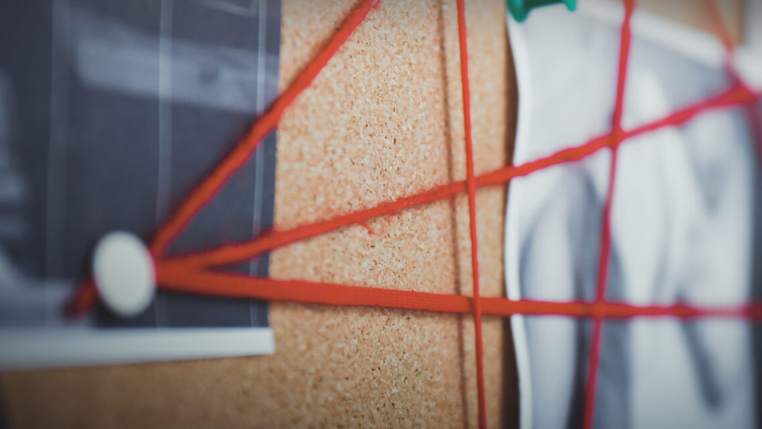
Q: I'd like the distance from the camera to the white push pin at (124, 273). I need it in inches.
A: Roughly 4.1 in.
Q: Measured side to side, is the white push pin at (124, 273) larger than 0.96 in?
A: no
